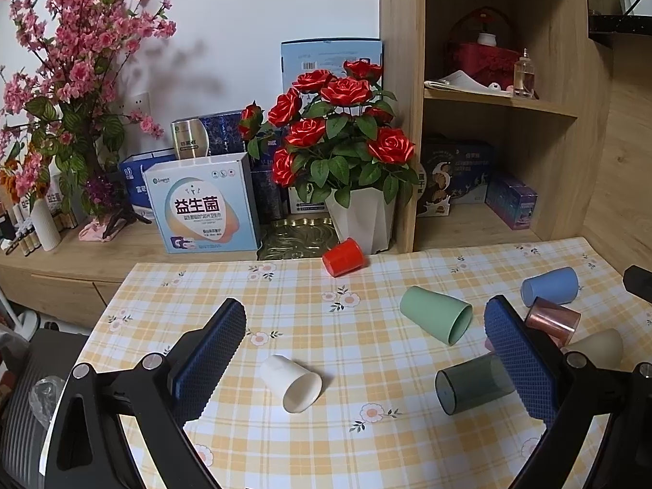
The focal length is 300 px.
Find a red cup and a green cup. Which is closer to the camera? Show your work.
Red cup: at (345, 257), depth ≈ 56.5 cm
Green cup: at (444, 316), depth ≈ 40.1 cm
Depths: 40.1 < 56.5
Closer to the camera: green cup
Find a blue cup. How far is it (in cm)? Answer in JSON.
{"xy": [559, 285], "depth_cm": 44.8}
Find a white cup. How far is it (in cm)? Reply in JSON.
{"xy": [299, 394], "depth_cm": 33.8}
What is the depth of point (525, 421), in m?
0.280
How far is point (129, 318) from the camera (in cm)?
42.1
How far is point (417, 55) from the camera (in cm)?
46.0
